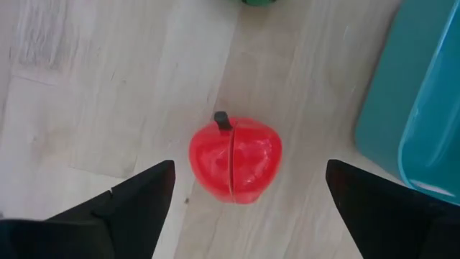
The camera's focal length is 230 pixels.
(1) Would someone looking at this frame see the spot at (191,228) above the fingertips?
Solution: No.
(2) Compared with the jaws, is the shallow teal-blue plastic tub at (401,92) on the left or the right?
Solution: Right.
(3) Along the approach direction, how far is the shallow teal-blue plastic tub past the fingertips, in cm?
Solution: It's 4.8 centimeters.
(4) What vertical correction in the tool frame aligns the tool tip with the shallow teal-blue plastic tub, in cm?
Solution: Should be 2.9 centimeters up.
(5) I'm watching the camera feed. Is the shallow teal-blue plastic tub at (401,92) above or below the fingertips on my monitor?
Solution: The shallow teal-blue plastic tub at (401,92) appears above the fingertips in the shot.
